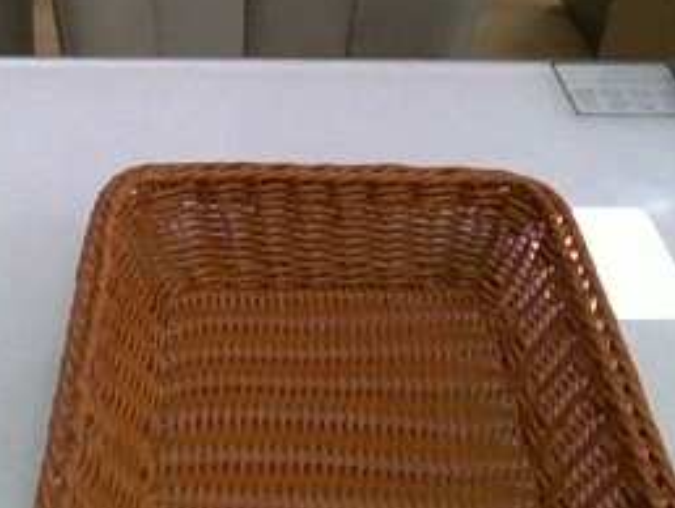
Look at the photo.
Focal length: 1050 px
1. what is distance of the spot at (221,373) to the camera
53.8 centimeters
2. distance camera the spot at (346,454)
51.4 centimeters
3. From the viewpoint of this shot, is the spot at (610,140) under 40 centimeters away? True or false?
False
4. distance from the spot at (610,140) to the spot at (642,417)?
35.6 centimeters
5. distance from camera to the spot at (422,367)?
56.0 centimeters
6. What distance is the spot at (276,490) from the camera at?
49.2 centimeters
